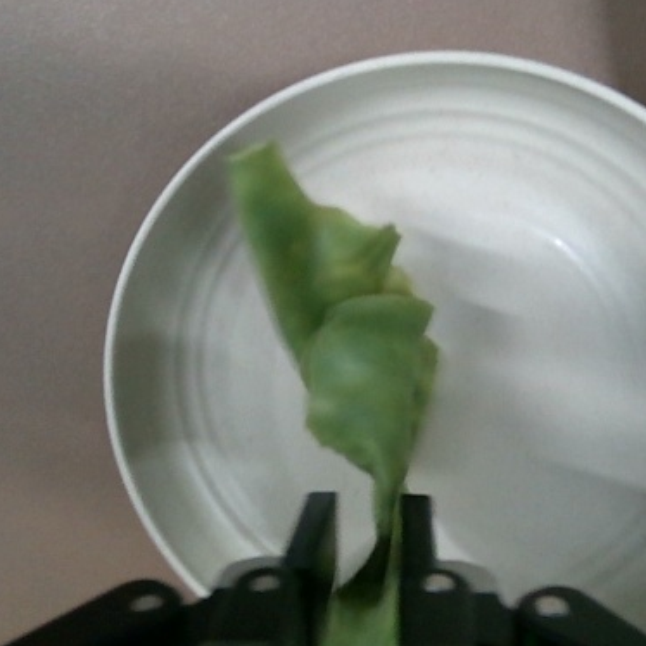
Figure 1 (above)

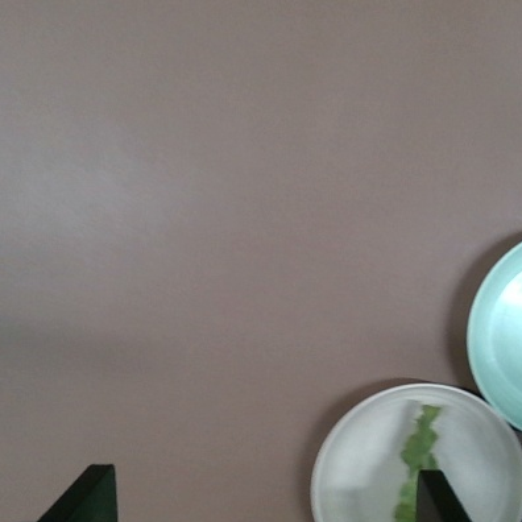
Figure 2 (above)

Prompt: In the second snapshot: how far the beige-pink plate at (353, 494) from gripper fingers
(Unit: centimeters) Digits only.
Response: 33.9

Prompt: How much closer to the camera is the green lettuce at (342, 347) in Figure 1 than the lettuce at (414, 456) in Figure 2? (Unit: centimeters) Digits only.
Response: 32.3

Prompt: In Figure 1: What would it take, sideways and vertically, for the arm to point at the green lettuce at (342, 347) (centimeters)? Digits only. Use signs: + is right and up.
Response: [-0.5, 5.2]

